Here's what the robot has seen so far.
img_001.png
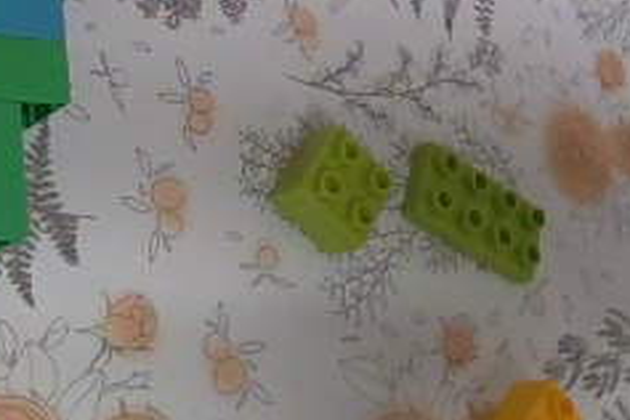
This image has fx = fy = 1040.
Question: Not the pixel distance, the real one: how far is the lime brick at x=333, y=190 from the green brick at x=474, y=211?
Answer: Roughly 7.2 cm.

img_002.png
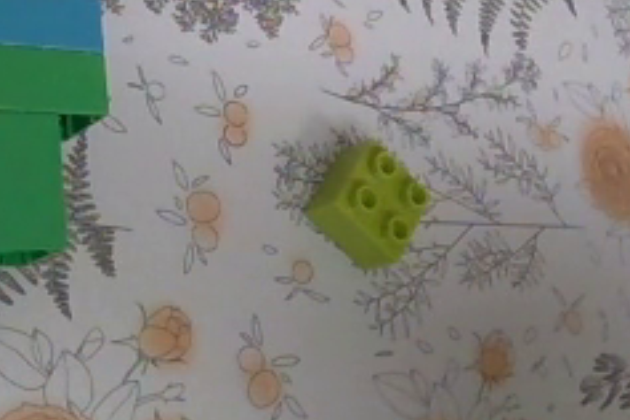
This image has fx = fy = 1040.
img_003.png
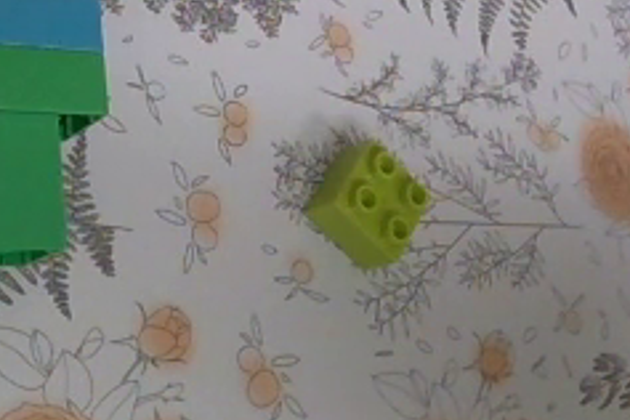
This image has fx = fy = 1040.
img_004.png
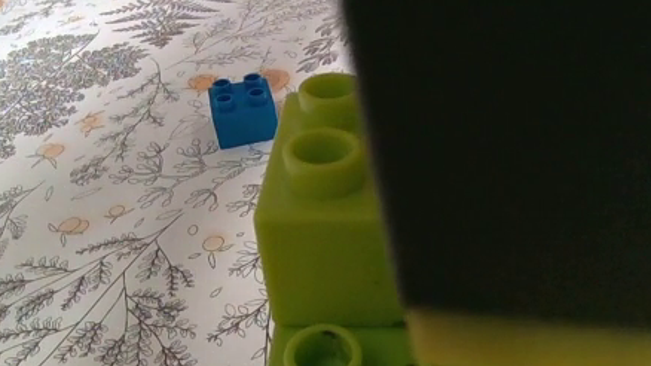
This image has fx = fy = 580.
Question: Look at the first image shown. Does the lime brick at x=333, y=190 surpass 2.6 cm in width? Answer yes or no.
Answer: yes

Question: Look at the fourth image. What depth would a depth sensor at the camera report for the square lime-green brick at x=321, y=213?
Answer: Close to 6.6 cm.

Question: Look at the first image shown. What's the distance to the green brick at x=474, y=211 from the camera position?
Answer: It's roughly 39.4 cm from the lens.

